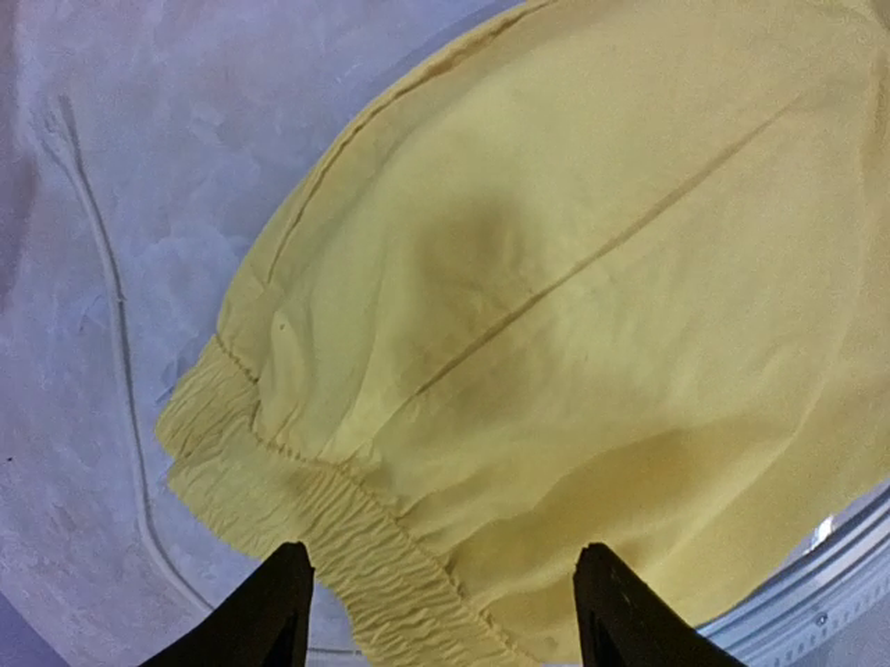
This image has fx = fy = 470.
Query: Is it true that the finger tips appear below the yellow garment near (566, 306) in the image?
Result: yes
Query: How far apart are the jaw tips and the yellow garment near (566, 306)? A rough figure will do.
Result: 8 centimeters
